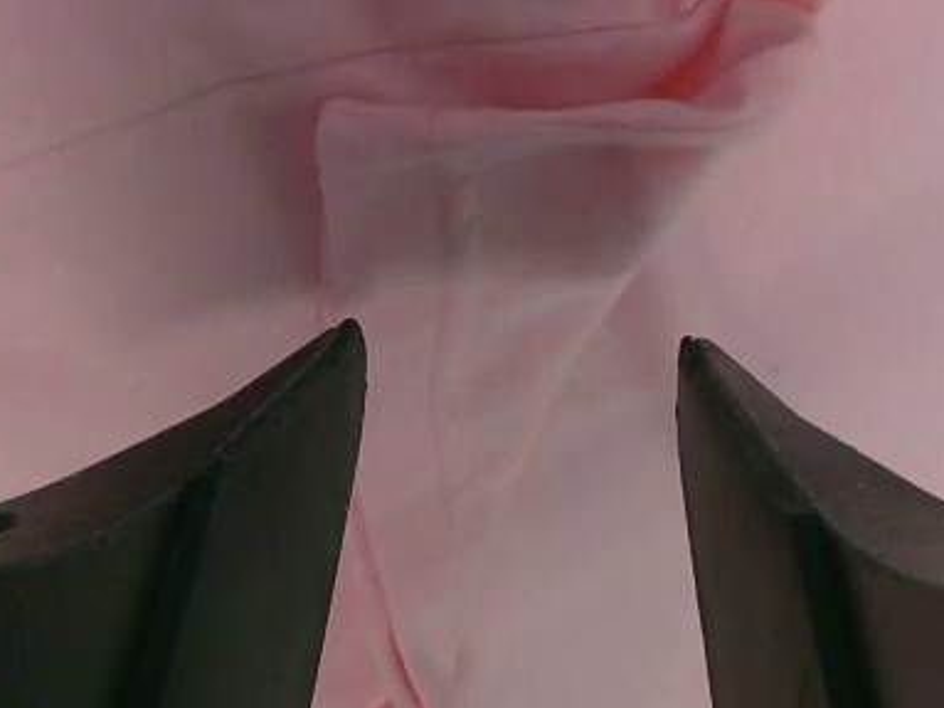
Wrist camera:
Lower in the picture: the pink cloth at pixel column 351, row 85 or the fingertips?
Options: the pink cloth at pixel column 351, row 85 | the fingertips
the fingertips

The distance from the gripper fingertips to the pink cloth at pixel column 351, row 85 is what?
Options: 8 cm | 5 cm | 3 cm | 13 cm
5 cm

